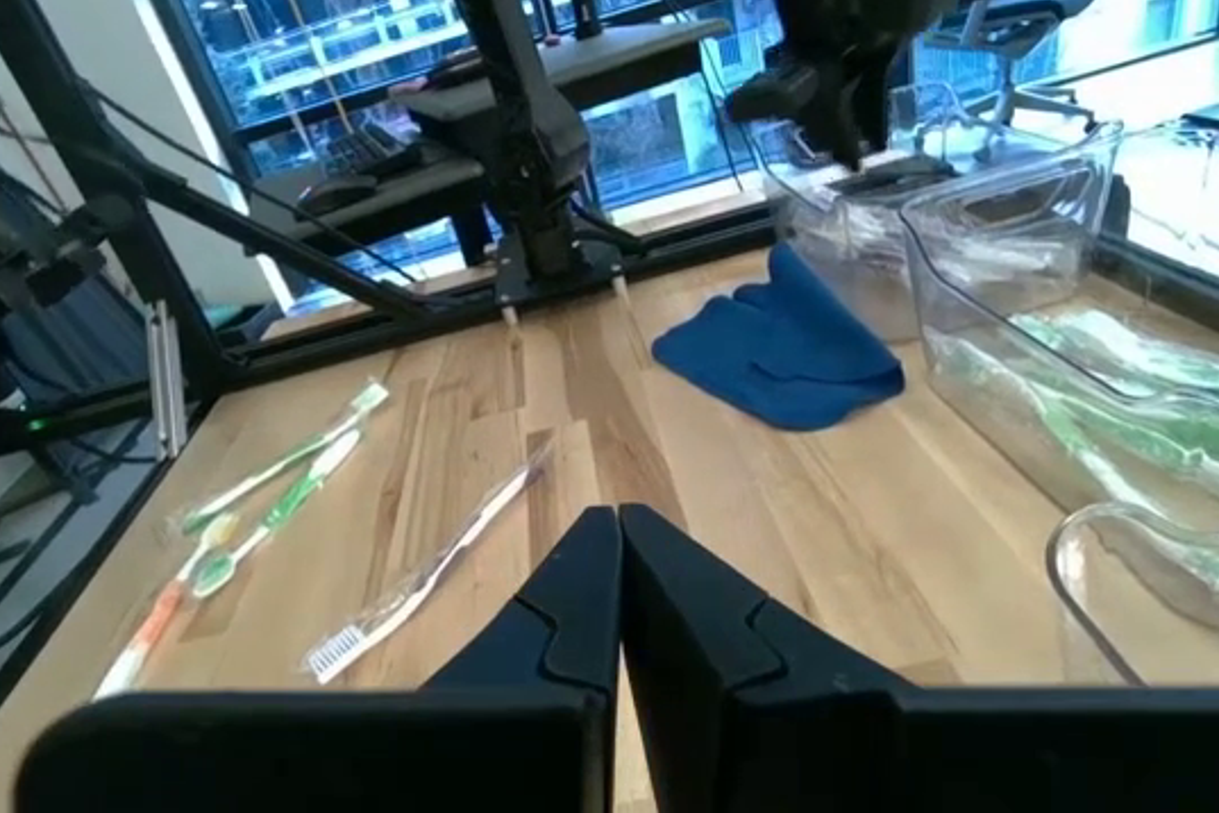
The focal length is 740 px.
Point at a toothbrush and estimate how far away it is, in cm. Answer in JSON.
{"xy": [216, 573], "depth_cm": 46.7}
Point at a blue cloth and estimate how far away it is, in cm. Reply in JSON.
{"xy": [777, 350], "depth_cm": 51.7}
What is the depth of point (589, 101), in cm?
114.9
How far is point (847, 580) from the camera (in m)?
0.34
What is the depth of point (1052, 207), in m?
0.45
